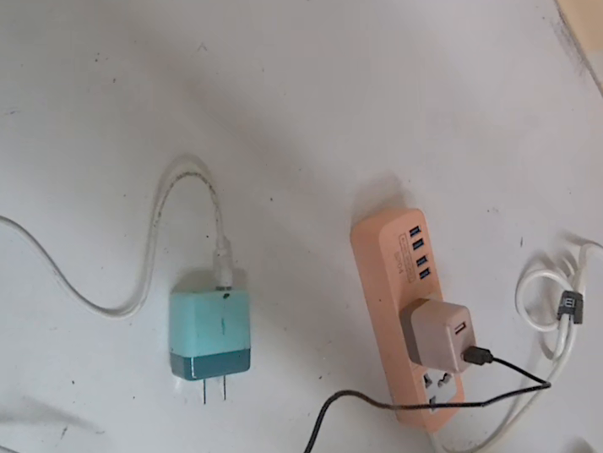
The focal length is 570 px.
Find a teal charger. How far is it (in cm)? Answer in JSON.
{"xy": [206, 314], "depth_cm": 30.8}
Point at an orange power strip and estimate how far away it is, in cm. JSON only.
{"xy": [392, 248], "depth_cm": 39.2}
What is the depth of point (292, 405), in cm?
37.8
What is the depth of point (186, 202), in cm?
32.4
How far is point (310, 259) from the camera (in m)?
0.38
